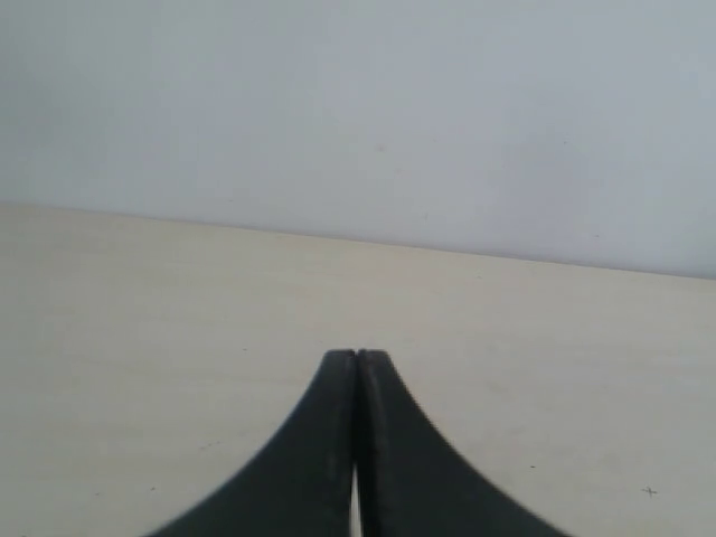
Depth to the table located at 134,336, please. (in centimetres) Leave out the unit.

46.3

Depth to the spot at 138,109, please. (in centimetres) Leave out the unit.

60.8

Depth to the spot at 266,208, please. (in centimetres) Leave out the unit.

68.5

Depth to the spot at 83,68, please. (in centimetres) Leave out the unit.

58.2

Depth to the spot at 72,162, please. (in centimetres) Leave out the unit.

62.8

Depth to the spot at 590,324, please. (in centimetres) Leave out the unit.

62.0

